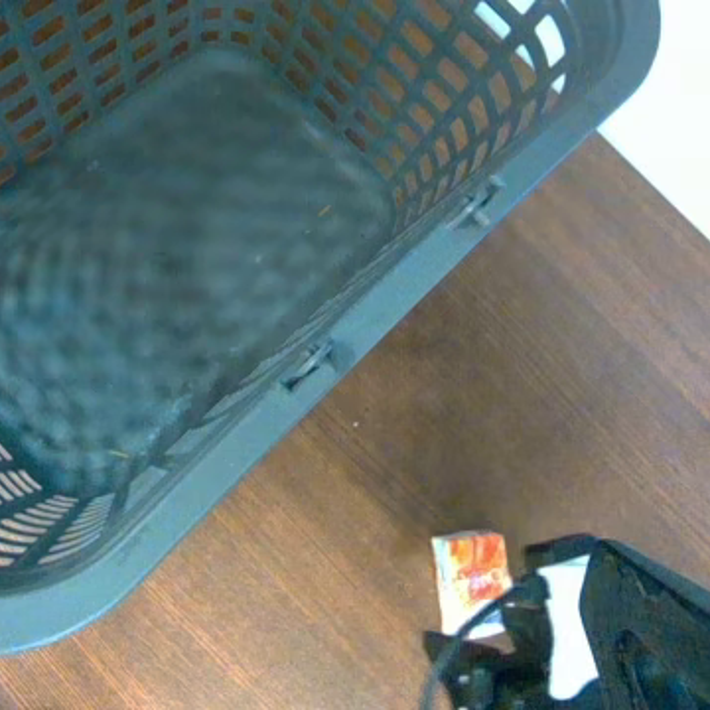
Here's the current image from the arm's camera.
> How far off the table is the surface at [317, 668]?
Its height is 0 centimetres.
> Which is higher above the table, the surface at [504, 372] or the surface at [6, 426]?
It's the surface at [6, 426].
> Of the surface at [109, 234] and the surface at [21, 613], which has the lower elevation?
It's the surface at [109, 234].
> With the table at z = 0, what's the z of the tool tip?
I'd estimate 41 centimetres.
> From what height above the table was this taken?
The camera is at 51 centimetres.
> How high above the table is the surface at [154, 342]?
It's 2 centimetres up.
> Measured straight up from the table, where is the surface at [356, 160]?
It's 3 centimetres up.
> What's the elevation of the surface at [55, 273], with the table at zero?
It's 2 centimetres up.
